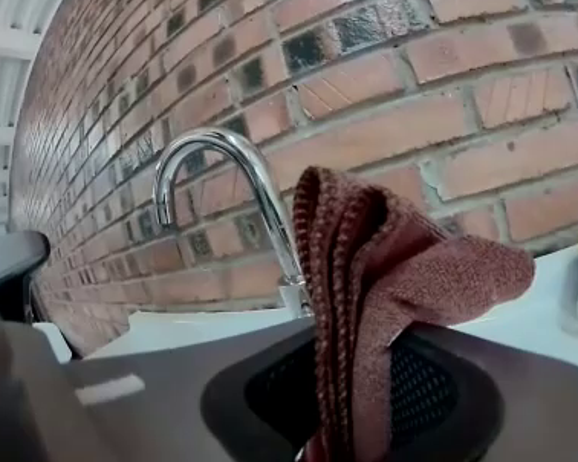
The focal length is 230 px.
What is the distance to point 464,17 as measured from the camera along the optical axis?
0.128 m

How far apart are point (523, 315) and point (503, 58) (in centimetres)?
27.5

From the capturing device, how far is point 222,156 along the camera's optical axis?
0.997 feet

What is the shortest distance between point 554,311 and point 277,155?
364 millimetres

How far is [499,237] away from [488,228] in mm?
17

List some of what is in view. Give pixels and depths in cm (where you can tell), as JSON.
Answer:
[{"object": "dark red knitted cloth", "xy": [363, 292]}, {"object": "faucet", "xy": [279, 225], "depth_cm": 20.1}]

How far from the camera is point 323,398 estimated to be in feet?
0.270

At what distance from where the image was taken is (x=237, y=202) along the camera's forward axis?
0.308m

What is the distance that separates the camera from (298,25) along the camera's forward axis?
0.704 ft

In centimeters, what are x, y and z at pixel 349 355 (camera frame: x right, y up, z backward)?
(2.0, -4.7, -8.0)

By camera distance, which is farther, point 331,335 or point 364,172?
point 364,172

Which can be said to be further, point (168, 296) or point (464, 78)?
point (168, 296)

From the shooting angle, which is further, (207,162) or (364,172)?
(207,162)

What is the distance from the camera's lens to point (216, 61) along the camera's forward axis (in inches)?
10.96

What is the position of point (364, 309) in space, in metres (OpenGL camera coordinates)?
(0.026, -0.030, -0.081)

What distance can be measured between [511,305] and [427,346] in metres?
0.200

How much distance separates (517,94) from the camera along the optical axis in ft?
0.411

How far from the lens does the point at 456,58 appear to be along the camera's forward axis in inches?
5.78
